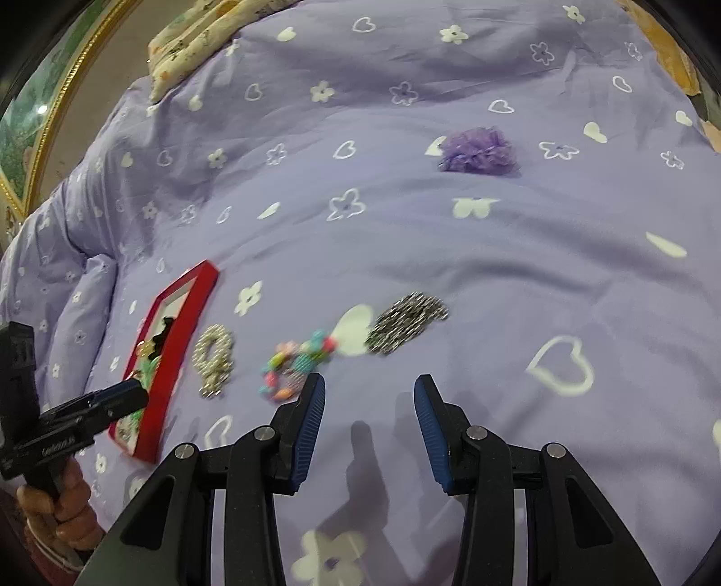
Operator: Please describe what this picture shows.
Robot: The picture shows a gripper above a patterned purple cloth on which several small accessories and a red-rimmed box are laid out, with a hand holding a black device at the left edge.
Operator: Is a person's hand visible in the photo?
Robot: Yes, a person's hand is visible at the left edge.
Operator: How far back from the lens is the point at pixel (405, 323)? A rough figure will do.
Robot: 18 centimeters.
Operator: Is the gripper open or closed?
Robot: The gripper is open.
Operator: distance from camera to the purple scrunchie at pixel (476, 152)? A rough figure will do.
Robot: 21 centimeters.
